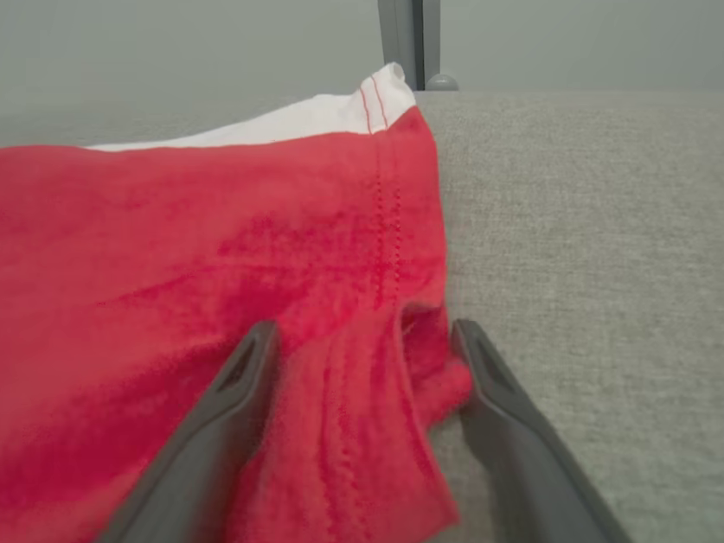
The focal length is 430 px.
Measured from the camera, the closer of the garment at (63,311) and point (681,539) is point (681,539).
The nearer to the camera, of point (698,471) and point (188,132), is point (698,471).
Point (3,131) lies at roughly 10.3 inches from the camera.
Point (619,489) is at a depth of 2.9 inches.
